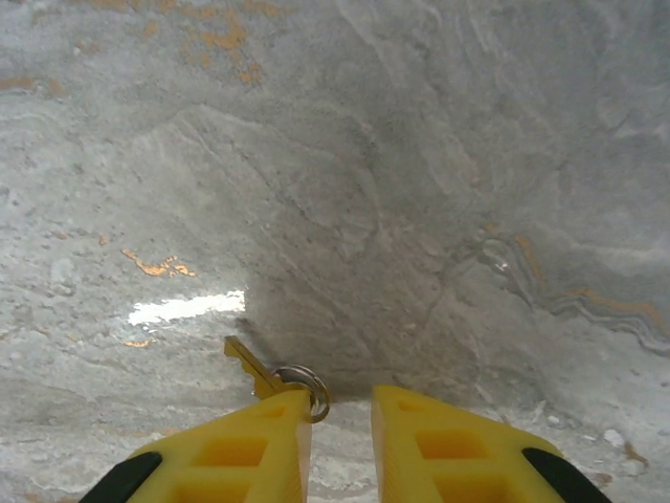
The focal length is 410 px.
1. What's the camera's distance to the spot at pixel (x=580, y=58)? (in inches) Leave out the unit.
2.8
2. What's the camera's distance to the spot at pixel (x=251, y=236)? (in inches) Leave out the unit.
3.4
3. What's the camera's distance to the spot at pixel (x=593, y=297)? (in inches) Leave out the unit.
3.4
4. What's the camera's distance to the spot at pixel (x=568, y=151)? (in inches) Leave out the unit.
3.0
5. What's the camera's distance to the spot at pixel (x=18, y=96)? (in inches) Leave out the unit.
3.1
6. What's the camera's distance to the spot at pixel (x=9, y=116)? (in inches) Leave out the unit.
3.1
